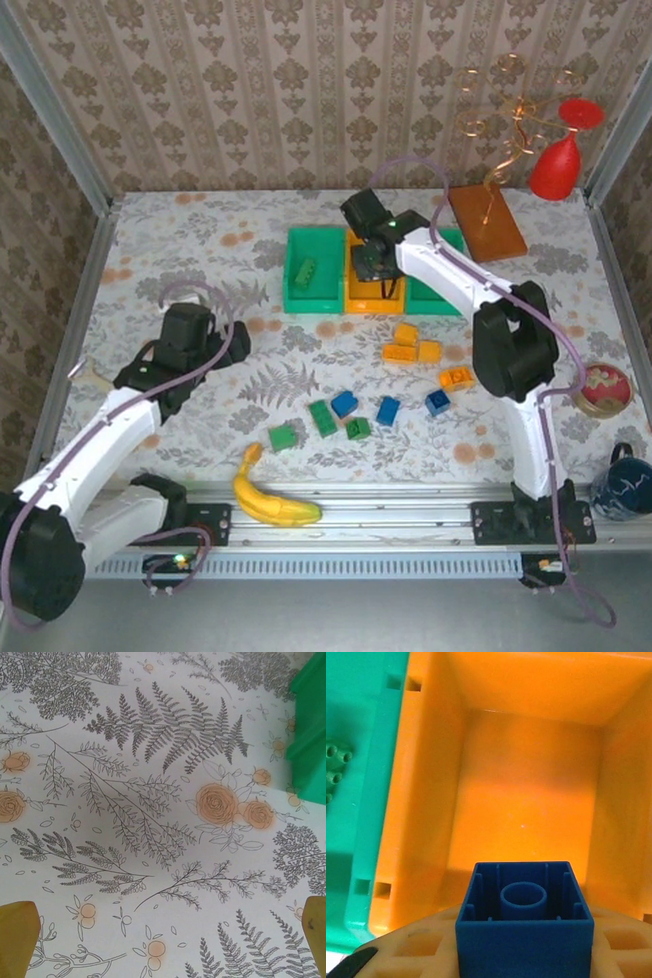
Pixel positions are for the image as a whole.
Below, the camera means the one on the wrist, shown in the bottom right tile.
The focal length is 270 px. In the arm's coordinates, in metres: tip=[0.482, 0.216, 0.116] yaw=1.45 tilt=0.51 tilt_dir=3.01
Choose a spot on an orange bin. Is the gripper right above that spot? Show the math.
Orange bin: pixel (422, 788)
Where the gripper would land: (523, 915)
Offset right in the picture ~ -0.045 m
Offset up in the picture ~ 0.051 m
Picture right, in the arm's axes = (cos(yaw), sin(yaw)) = (cos(1.45), sin(1.45)) = (0.121, 0.993)
Picture up, in the arm's axes = (-sin(yaw), cos(yaw)) = (-0.993, 0.121)
Move = offset right * picture right + offset up * picture up = -0.045 * (0.121, 0.993) + 0.051 * (-0.993, 0.121) = (-0.056, -0.039) m
New position = tip + move = (0.482, 0.216) + (-0.056, -0.039) = (0.426, 0.177) m
Distance to move = sqrt((-0.056)**2 + (-0.039)**2) = 0.068 m
Lined up (within 0.02 m)? 0.068 >= 0.02, so no
